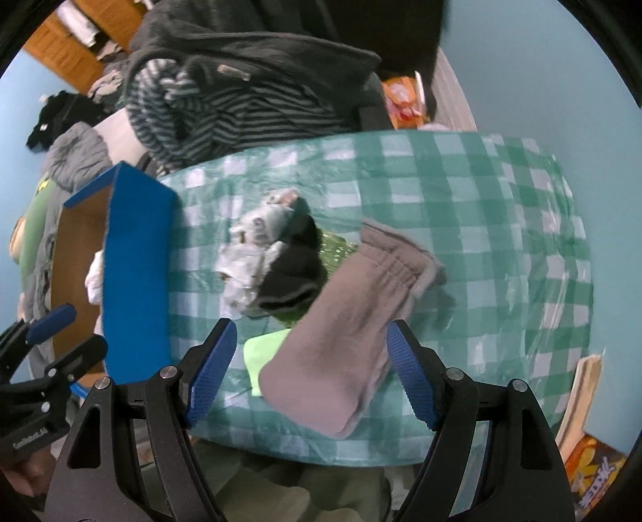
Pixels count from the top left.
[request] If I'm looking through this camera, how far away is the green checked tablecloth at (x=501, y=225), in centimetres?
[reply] about 21.7 centimetres
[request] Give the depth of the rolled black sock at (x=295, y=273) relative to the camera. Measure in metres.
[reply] about 0.216 metres
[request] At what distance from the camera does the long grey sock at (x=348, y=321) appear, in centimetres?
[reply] about 19.1 centimetres
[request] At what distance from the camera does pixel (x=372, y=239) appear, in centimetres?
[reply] about 19.3 centimetres
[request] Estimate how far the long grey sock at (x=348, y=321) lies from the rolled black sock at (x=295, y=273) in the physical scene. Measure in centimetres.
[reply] about 6.2 centimetres
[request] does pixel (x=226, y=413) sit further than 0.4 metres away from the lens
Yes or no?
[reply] no
